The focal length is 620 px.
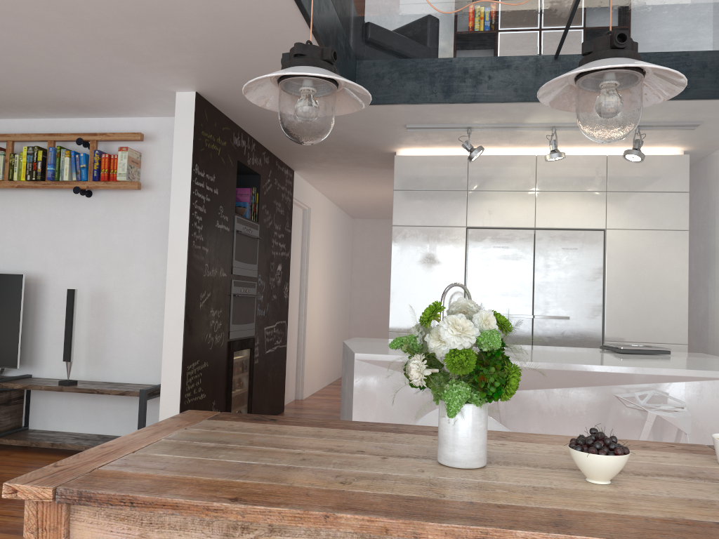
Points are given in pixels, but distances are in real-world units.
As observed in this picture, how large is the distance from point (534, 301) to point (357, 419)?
7.72 ft

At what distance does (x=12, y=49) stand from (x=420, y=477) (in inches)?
133

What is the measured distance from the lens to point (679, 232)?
5.01m

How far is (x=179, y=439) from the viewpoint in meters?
1.82

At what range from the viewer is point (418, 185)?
537 centimetres

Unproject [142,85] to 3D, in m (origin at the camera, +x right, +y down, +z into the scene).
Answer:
(-1.41, -1.19, 4.03)

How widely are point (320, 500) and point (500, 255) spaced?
4173 millimetres

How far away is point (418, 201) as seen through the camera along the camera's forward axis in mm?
5366

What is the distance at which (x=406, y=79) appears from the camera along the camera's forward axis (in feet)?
13.8

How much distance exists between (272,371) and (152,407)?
5.03ft

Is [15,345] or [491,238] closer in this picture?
[15,345]

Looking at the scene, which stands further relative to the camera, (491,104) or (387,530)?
(491,104)

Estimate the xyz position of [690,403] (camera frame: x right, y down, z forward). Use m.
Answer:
(1.69, 0.69, 3.17)

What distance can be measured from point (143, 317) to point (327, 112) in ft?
11.1

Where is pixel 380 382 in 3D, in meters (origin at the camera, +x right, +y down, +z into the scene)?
(0.11, 0.62, 3.44)

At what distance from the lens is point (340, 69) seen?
3.71 m

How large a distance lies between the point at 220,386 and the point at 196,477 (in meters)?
3.30

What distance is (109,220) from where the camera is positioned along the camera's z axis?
4.76m

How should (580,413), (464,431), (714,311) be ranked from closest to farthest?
1. (464,431)
2. (580,413)
3. (714,311)

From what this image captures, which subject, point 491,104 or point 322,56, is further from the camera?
point 491,104

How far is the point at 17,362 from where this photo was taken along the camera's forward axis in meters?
4.60

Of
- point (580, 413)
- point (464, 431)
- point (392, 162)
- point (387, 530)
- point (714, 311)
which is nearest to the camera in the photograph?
point (387, 530)

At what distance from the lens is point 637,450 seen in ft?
6.24
